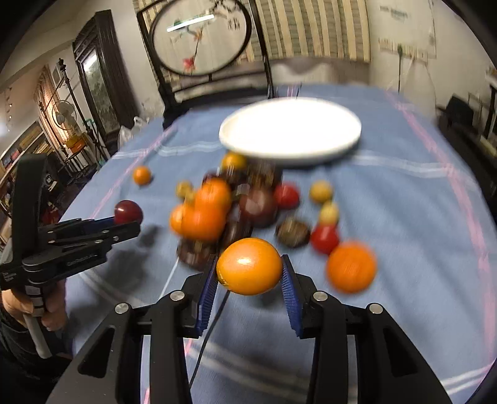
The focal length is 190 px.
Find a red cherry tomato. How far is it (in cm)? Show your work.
Position in the image: (287, 197)
Opposite edges: (286, 182), (286, 208)
Apparent size = 208 - 182 = 26 px
Actual size: about 3.0 cm
Distance from the camera = focal length * actual size / apparent size = 190 * 3.0 / 26 = 21.9 cm
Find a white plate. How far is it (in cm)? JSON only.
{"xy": [301, 131], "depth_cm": 33.4}
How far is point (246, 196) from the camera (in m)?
0.199
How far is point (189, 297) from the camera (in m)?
0.074
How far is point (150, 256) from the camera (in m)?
0.211
